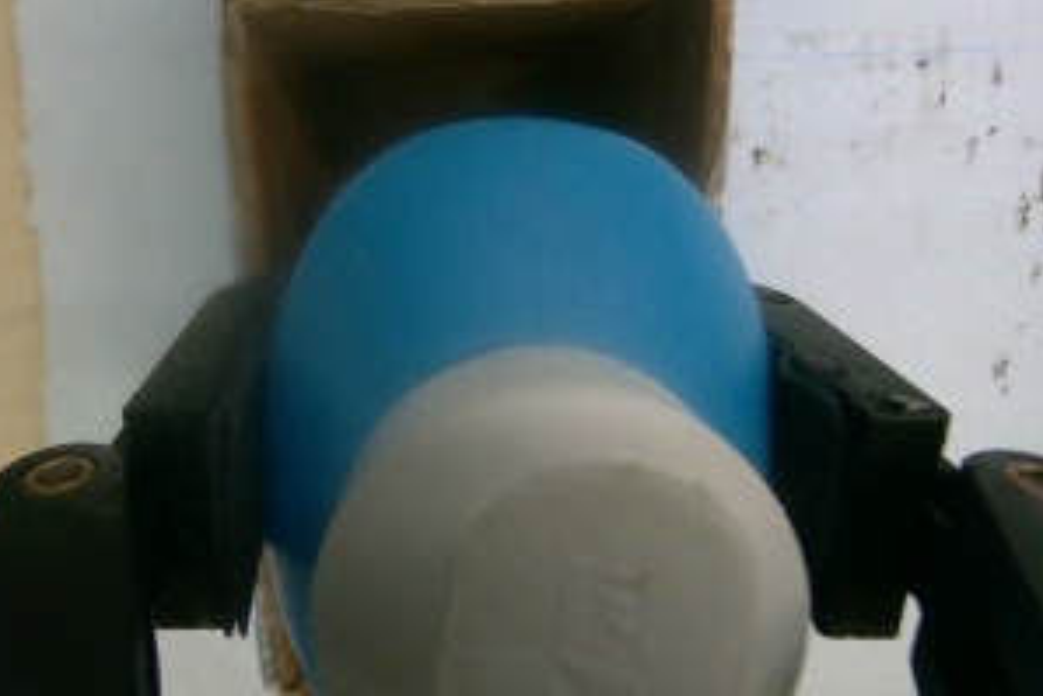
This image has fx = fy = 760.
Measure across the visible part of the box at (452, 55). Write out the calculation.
Actual span ≈ 9.8 cm
Opposite edges: (224, 65), (724, 44)
Span in pixels = √((724 − 224)² + (65 − 44)²) = 500 px
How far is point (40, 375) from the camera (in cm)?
34.3
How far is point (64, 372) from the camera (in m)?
0.335
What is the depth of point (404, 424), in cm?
6.1
